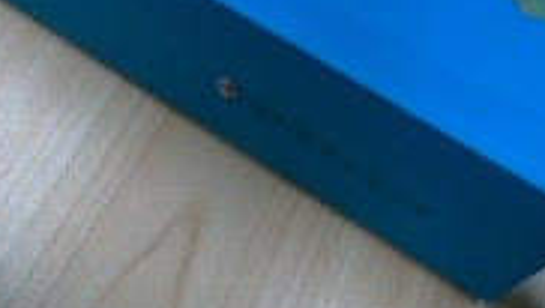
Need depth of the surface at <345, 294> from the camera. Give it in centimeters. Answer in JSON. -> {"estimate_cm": 9.9}
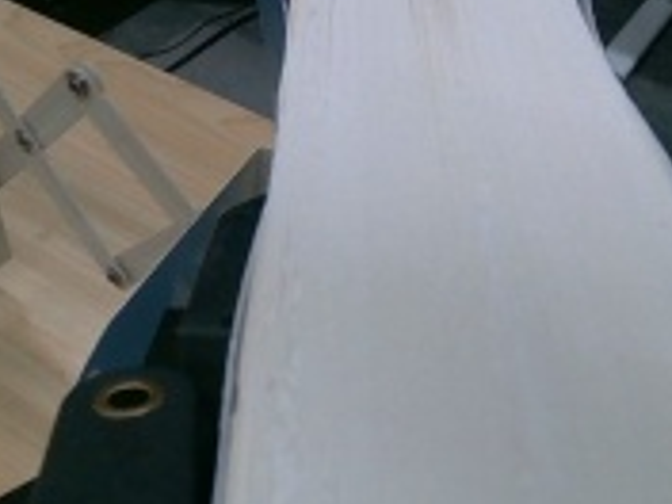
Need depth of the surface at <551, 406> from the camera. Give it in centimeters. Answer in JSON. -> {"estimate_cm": 6.8}
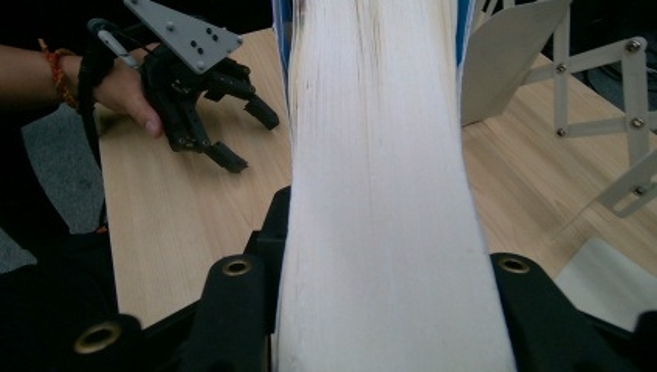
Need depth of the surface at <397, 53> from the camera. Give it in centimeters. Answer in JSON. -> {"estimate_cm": 9.2}
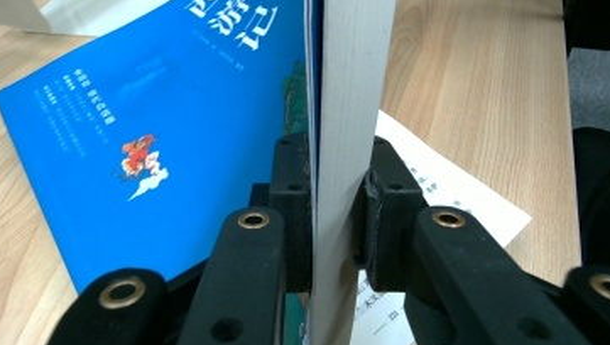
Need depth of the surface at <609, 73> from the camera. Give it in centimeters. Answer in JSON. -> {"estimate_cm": 127.1}
